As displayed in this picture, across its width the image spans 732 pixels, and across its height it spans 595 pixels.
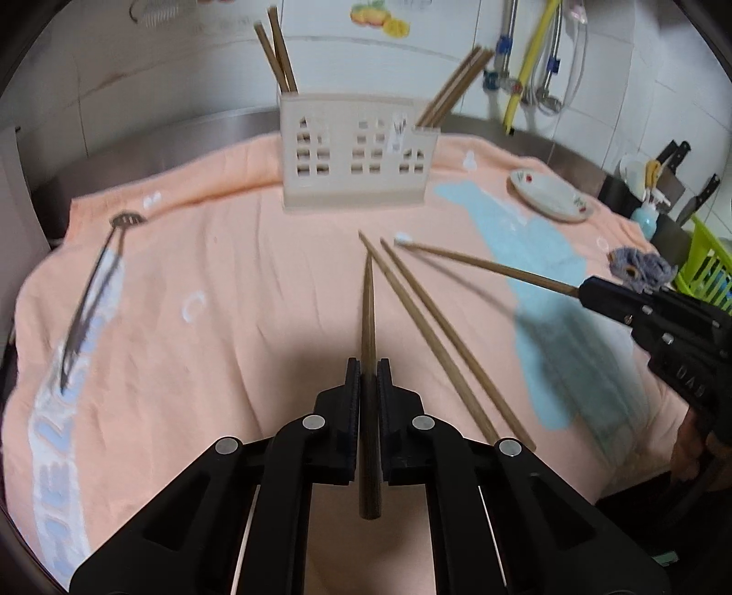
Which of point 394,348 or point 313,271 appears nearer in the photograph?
point 394,348

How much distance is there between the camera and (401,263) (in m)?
0.268

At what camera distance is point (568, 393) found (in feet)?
0.591

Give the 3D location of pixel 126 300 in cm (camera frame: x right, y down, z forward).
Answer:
(-23.2, 0.5, 19.5)

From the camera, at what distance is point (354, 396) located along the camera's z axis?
9.0 cm

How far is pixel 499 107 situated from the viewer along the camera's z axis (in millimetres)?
439

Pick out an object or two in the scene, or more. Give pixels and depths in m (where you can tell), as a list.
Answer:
- peach towel (229, 284): 0.225 m
- slotted spoon (95, 275)

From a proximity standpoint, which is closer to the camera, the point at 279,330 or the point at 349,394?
the point at 349,394

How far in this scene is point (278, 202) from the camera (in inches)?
13.11

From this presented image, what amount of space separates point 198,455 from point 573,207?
0.658 meters

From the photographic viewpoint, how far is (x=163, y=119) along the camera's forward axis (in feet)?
0.869

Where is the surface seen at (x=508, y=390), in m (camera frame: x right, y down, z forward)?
(0.103, 0.070, 0.182)

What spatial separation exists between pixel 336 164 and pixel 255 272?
0.153m

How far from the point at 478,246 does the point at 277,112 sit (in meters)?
0.324

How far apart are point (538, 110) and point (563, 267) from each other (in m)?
0.441

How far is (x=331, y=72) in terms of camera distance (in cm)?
31.8

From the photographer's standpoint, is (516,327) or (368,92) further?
(368,92)

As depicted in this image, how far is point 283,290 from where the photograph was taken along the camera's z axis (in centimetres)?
22.8
